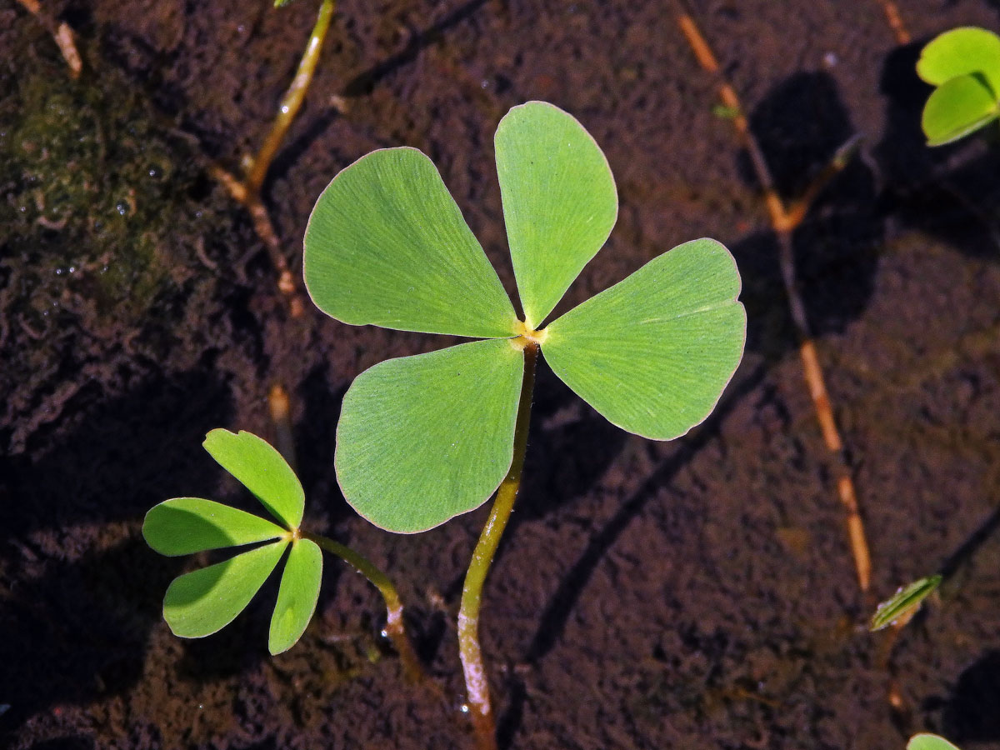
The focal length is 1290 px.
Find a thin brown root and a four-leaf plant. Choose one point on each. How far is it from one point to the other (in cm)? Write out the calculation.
Thin brown root: pixel (263, 236), depth: about 9.4 cm
Four-leaf plant: pixel (457, 291), depth: about 8.0 cm
Gap in the image plane: about 1.5 cm
Depth gap = 9.4 - 8.0 = 1.4 cm
Total distance = sqrt(gap in the image plane^2 + depth gap^2) = sqrt(1.5^2 + 1.4^2) = 2.1 cm
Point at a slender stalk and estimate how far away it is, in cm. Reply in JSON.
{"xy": [386, 594], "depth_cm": 8.4}
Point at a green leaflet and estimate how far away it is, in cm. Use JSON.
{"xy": [552, 200], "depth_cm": 8.0}
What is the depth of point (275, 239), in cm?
9.4
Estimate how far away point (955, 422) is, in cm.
10.1
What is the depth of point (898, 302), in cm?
10.3
